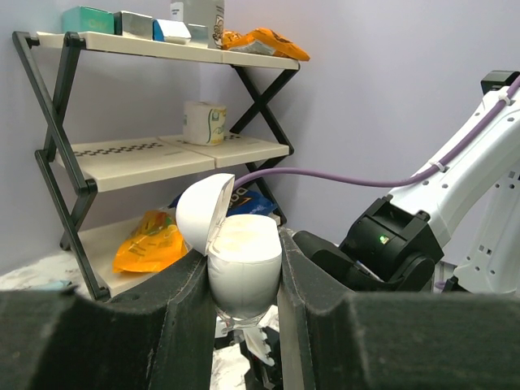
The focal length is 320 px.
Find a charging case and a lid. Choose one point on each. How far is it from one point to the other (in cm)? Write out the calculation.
Charging case: at (240, 245), depth ≈ 10.4 cm
Lid: at (203, 205), depth ≈ 10.2 cm
Offset in the image plane ≈ 1.8 cm
Depth offset = 10.4 − 10.2 = 0.2 cm
Total distance = √(offset in the image plane² + depth offset²) = √(1.8² + 0.2²) = 1.8 cm
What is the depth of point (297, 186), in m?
0.916
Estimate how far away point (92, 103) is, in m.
0.685
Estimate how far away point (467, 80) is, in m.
0.645
